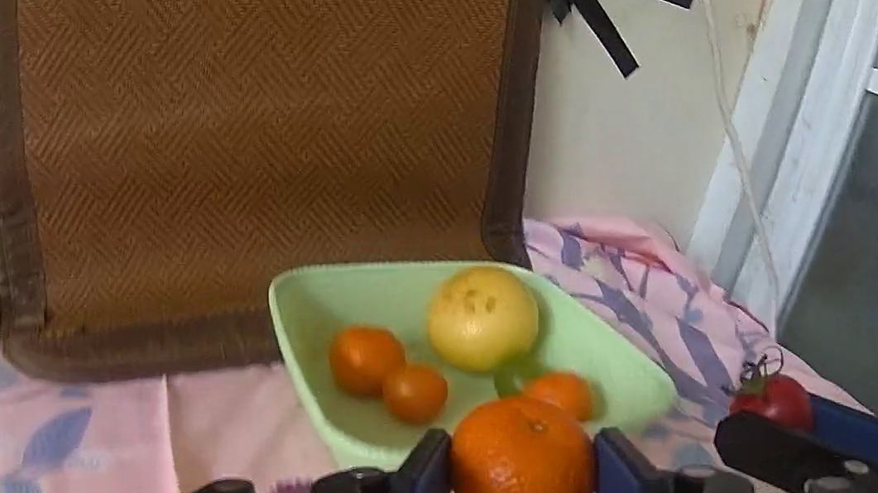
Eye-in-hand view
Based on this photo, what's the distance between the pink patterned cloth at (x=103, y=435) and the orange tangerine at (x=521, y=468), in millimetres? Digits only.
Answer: 229
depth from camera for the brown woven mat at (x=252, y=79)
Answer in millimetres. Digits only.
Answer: 327
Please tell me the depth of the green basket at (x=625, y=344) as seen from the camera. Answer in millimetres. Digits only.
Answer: 328
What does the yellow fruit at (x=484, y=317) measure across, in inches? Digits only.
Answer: 2.6
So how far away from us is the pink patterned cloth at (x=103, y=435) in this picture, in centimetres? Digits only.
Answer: 23.8
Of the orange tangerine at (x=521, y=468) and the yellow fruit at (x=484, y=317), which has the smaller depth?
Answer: orange tangerine
